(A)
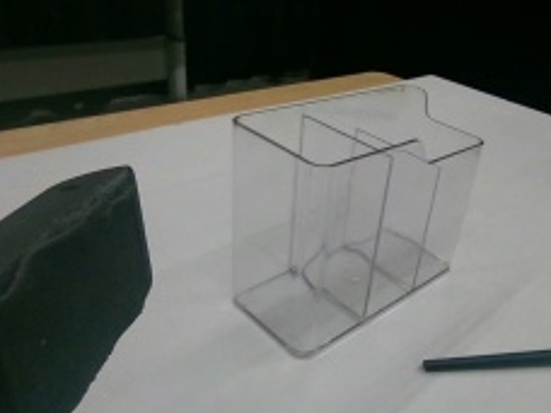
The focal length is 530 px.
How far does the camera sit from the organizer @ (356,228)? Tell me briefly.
The organizer @ (356,228) appears at a camera distance of 0.7 feet.

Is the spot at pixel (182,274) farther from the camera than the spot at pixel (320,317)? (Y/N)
Y.

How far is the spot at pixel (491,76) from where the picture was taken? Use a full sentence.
Relative to the camera, the spot at pixel (491,76) sits at a depth of 3.5 feet.

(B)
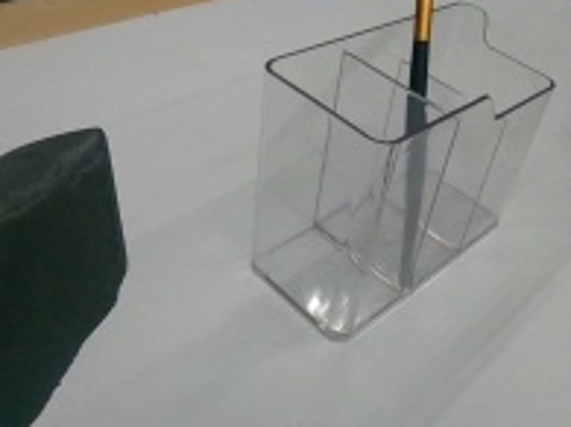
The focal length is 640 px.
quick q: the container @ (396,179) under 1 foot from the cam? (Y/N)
Y.

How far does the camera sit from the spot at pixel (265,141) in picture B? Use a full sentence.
The estimated depth of the spot at pixel (265,141) in picture B from the camera is 0.8 feet.

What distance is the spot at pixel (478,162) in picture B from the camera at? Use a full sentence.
Looking through the camera, the spot at pixel (478,162) in picture B is about 0.8 feet away.

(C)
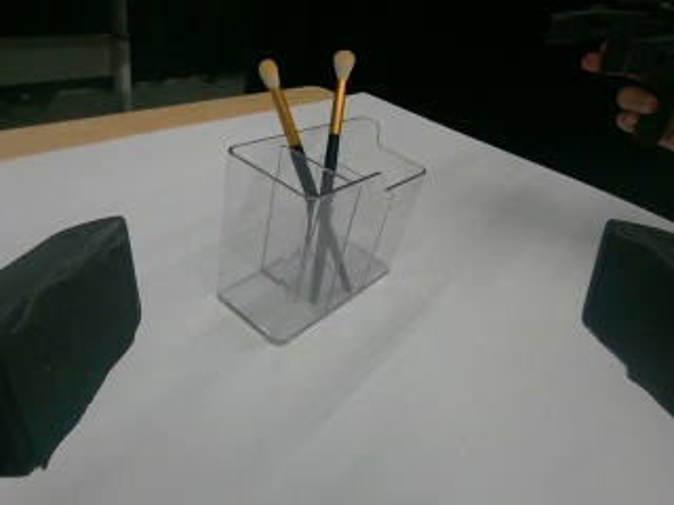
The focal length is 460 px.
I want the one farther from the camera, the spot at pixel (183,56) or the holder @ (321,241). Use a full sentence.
Checking the spot at pixel (183,56) against the holder @ (321,241), the farther from the camera turns out to be the spot at pixel (183,56).

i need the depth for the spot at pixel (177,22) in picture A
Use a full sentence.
In camera coordinates, the spot at pixel (177,22) in picture A has a depth of 6.2 feet.

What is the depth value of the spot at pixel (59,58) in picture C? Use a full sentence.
The camera sees the spot at pixel (59,58) in picture C at a depth of 5.4 feet.

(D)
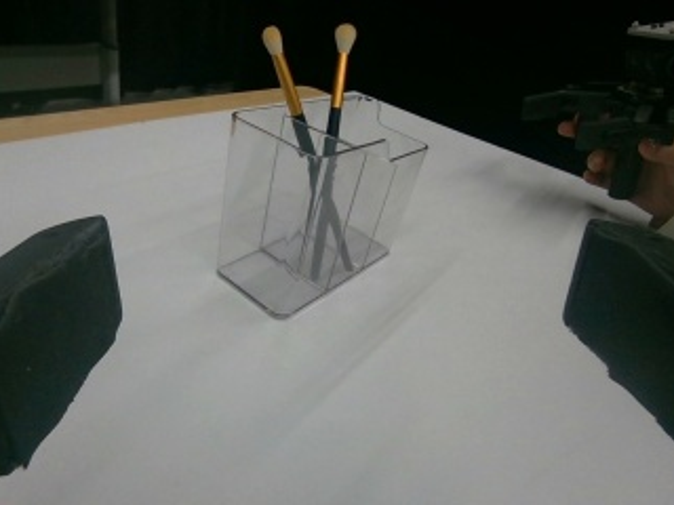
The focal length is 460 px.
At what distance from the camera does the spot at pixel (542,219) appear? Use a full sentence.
The estimated depth of the spot at pixel (542,219) from the camera is 1.6 feet.

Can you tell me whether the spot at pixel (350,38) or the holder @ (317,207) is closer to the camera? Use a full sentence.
Checking the spot at pixel (350,38) against the holder @ (317,207), the one with less depth is the holder @ (317,207).

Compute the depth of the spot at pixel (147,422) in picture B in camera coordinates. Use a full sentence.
Seen from the camera, the spot at pixel (147,422) in picture B lies at a depth of 0.8 feet.

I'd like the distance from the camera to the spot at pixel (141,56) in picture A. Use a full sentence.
The camera's distance to the spot at pixel (141,56) in picture A comes out to 6.5 feet.

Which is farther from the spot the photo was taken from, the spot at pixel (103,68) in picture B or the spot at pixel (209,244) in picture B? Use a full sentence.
Comparing the spot at pixel (103,68) in picture B with the spot at pixel (209,244) in picture B, the object at greater depth is the spot at pixel (103,68) in picture B.

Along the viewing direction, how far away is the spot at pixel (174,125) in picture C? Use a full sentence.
The spot at pixel (174,125) in picture C is at a depth of 1.8 feet.

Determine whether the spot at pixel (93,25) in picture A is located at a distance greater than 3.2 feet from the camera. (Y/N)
Y.

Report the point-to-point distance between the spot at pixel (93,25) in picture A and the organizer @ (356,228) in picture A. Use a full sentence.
A string stretched from the spot at pixel (93,25) in picture A to the organizer @ (356,228) in picture A would measure 6.9 feet.

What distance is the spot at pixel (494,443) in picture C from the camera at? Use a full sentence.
The camera sees the spot at pixel (494,443) in picture C at a depth of 0.8 feet.

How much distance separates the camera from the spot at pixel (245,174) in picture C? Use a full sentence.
As far as I can tell, the spot at pixel (245,174) in picture C is 0.8 feet from the camera.

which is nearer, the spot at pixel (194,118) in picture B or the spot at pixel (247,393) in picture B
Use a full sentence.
Between the spot at pixel (194,118) in picture B and the spot at pixel (247,393) in picture B, the lens is nearest to the spot at pixel (247,393) in picture B.

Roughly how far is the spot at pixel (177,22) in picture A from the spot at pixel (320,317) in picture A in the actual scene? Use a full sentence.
Taking depth into account, the spot at pixel (177,22) in picture A and the spot at pixel (320,317) in picture A are 6.0 feet apart.

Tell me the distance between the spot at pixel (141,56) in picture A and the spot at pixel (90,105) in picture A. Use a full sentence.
In the real scene, the spot at pixel (141,56) in picture A and the spot at pixel (90,105) in picture A are separated by 1.5 feet, point to point.

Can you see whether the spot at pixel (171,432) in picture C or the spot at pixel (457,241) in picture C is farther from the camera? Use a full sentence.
Between the spot at pixel (171,432) in picture C and the spot at pixel (457,241) in picture C, the object deeper in the scene is the spot at pixel (457,241) in picture C.

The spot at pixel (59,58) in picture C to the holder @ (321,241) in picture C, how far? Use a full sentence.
Going straight from the spot at pixel (59,58) in picture C to the holder @ (321,241) in picture C covers 6.1 feet.

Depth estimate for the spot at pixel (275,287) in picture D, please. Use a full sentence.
Looking through the camera, the spot at pixel (275,287) in picture D is about 0.8 feet away.

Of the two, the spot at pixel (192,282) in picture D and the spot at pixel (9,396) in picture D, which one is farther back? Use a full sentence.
Between the spot at pixel (9,396) in picture D and the spot at pixel (192,282) in picture D, the one that lies farther from the camera is the spot at pixel (192,282) in picture D.

